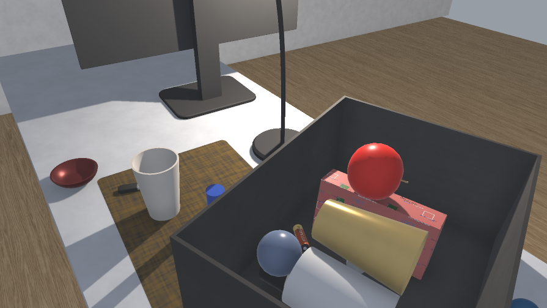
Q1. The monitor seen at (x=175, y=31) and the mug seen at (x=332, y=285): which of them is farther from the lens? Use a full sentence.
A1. Comparing the monitor seen at (x=175, y=31) with the mug seen at (x=332, y=285), the object at greater depth is the monitor.

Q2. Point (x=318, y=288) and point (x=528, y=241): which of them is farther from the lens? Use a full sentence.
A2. Comparing point (x=318, y=288) with point (x=528, y=241), the object at greater depth is point (x=528, y=241).

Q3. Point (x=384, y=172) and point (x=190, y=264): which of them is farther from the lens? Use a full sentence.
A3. Comparing point (x=384, y=172) with point (x=190, y=264), the object at greater depth is point (x=384, y=172).

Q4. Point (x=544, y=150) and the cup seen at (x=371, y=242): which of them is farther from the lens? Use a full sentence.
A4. Comparing point (x=544, y=150) with the cup seen at (x=371, y=242), the object at greater depth is point (x=544, y=150).

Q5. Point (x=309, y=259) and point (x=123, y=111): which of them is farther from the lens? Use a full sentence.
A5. Comparing point (x=309, y=259) with point (x=123, y=111), the object at greater depth is point (x=123, y=111).

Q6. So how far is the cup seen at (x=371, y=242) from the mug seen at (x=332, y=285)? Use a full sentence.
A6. The distance from the cup seen at (x=371, y=242) to the mug seen at (x=332, y=285) is 6.1 centimeters.

